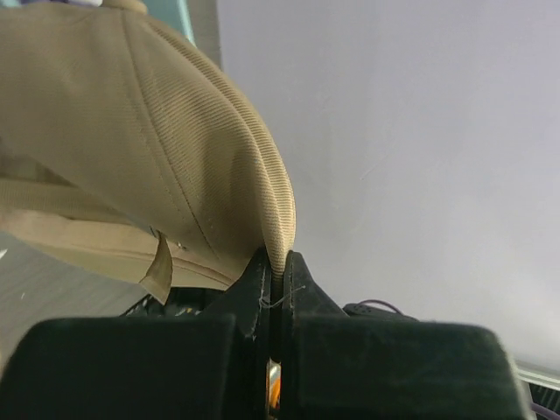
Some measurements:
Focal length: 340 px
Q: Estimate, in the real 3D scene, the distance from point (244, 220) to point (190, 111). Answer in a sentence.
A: Point (244, 220) and point (190, 111) sit about 45mm from each other.
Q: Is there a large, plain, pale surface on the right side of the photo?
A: Yes, there is.
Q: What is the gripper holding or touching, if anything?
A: A tan fabric item resembling a cap.
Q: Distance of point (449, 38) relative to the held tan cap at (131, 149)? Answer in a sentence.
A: Measured point to point, the held tan cap at (131, 149) and point (449, 38) are 669mm apart.
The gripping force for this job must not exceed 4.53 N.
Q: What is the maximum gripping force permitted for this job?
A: The maximum permitted gripping force is 4.53 N.
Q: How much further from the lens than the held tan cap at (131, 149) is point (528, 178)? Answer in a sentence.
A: Point (528, 178) sits deeper in the scene than the held tan cap at (131, 149), by 522mm.
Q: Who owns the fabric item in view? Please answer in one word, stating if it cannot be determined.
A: Unknown.
